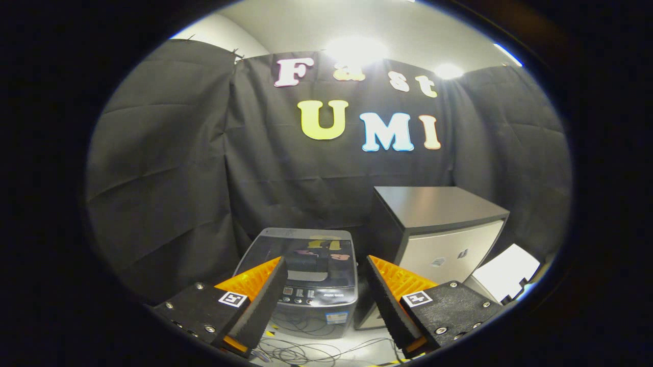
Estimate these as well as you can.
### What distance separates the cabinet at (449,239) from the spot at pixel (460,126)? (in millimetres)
1051mm

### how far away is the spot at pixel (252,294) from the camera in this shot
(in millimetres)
78mm

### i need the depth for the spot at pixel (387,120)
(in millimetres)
788mm

